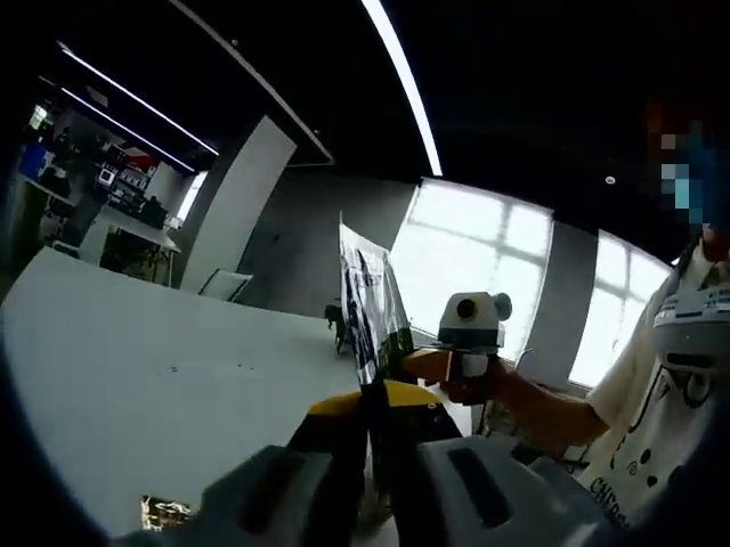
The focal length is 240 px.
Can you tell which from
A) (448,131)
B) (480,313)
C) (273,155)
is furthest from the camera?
(273,155)

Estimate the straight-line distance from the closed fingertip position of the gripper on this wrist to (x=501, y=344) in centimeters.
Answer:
20.2

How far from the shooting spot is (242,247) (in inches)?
106.18

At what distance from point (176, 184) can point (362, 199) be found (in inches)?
178.93

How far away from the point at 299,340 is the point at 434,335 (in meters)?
1.77

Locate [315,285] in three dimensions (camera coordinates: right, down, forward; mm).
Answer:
(-677, 154, 2920)

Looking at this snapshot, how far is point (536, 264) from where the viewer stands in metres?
2.17

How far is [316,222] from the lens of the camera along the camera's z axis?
3.16 meters

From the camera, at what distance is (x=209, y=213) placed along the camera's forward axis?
213.9cm

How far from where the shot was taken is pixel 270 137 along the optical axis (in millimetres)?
2475

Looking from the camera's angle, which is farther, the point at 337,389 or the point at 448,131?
the point at 448,131

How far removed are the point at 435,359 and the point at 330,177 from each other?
3.55 meters

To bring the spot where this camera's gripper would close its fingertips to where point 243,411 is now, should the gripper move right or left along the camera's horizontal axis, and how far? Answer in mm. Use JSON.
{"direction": "left", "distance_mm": 240}

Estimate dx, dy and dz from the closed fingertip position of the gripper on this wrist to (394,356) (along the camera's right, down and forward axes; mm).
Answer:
(19, 7, 34)

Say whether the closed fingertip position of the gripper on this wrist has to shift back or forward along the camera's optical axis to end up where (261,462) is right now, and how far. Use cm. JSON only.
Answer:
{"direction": "back", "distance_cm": 8.1}

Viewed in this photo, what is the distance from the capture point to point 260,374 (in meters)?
0.54

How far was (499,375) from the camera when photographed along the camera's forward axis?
23.0cm

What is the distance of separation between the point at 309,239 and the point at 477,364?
3.10 meters

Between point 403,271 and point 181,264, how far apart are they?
2542mm

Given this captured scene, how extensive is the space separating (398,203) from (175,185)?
502.0 cm

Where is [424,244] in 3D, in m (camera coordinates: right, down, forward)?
(0.625, -0.327, 2.707)

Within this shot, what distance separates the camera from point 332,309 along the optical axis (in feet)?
3.60

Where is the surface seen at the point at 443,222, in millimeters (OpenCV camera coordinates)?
(852, -588, 2697)

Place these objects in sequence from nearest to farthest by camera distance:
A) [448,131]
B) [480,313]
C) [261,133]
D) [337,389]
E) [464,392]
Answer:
[464,392]
[480,313]
[337,389]
[448,131]
[261,133]

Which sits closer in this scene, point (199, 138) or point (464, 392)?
point (464, 392)

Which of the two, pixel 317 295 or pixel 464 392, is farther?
pixel 317 295

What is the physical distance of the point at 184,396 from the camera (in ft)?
0.97
